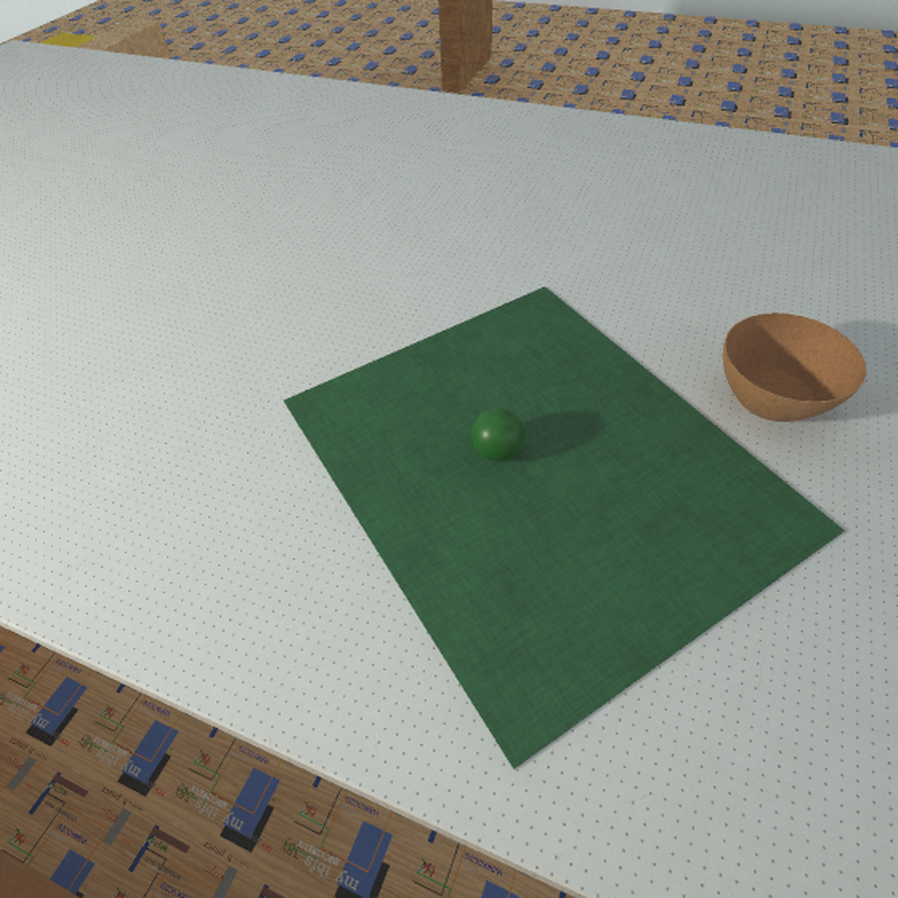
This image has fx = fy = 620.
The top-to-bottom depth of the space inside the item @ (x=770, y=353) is 4 centimetres.
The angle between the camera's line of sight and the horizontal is 51°.
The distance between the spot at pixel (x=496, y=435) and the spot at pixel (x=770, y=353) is 28 centimetres.
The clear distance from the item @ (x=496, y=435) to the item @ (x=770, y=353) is 18 centimetres.
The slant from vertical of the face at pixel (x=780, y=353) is 33°.
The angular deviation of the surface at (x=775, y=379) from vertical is 90°.
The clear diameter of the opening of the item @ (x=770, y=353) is 11 centimetres.
